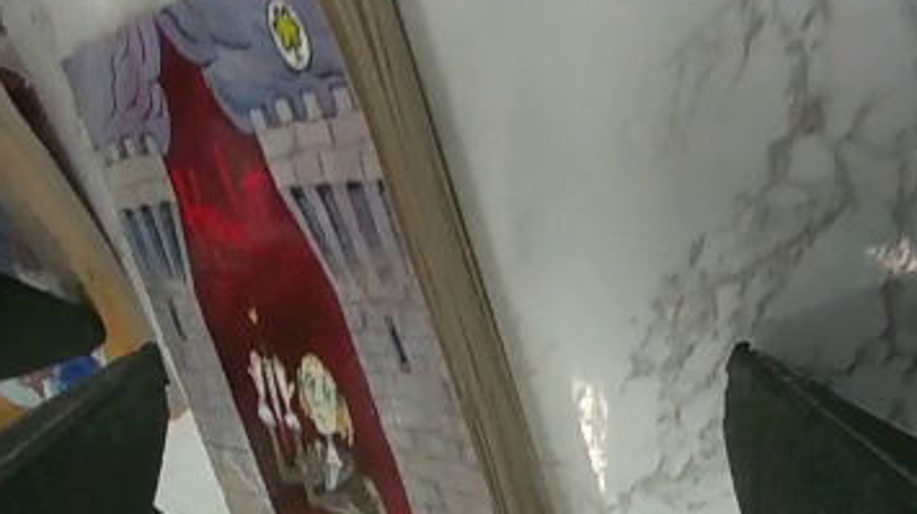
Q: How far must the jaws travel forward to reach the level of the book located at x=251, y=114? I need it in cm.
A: I'd say 6.7 centimeters.
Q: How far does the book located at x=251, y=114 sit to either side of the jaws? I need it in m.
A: From here, 0.038 meters left.
